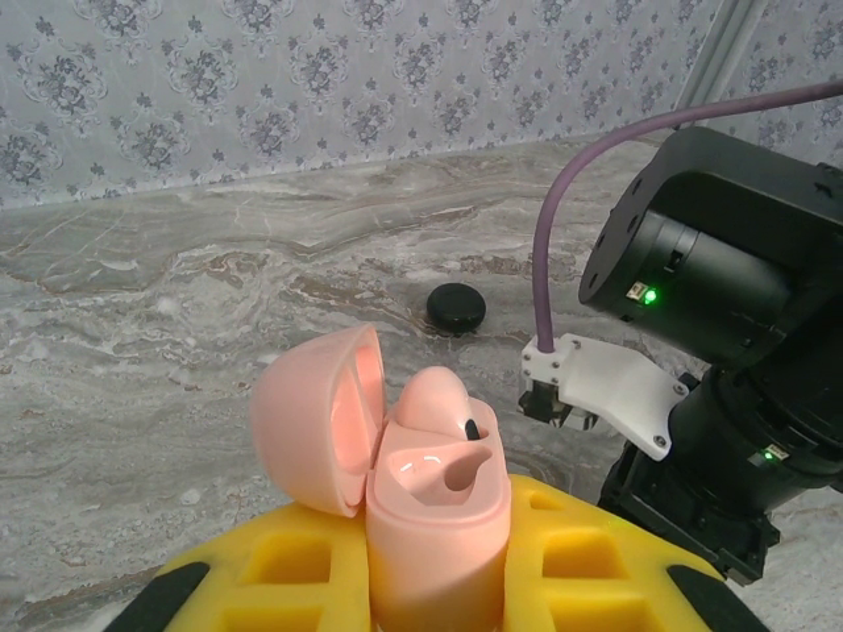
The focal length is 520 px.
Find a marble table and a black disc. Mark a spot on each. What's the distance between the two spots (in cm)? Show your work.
Marble table: at (199, 331), depth ≈ 39.9 cm
Black disc: at (457, 307), depth ≈ 42.6 cm
Offset in the image plane ≈ 20.2 cm
Depth offset = 42.6 − 39.9 = 2.7 cm
Distance = √(offset in the image plane² + depth offset²) = √(20.2² + 2.7²) = 20.4 cm
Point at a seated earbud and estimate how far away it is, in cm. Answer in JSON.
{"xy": [434, 402], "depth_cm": 8.8}
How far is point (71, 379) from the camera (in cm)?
35.4
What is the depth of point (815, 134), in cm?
68.9
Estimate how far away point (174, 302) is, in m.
0.418
